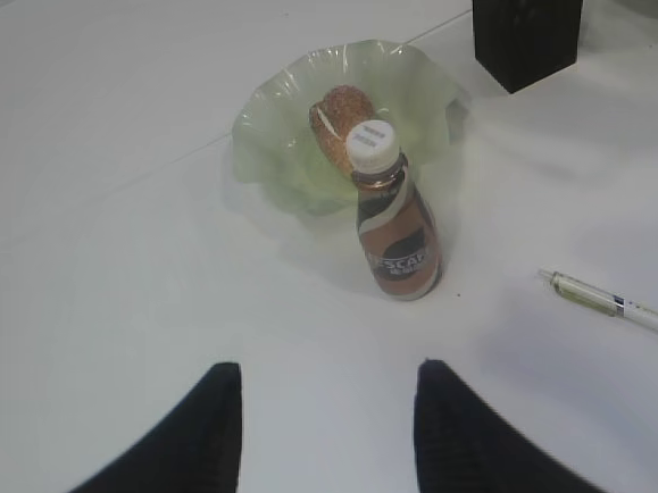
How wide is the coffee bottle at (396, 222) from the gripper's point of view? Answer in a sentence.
The real width of the coffee bottle at (396, 222) is roughly 4.7 cm.
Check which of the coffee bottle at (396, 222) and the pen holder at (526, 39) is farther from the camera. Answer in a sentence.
Measured from the camera, the farther of the coffee bottle at (396, 222) and the pen holder at (526, 39) is the pen holder.
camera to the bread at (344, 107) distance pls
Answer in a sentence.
In this image, the depth of the bread at (344, 107) is roughly 51.2 cm.
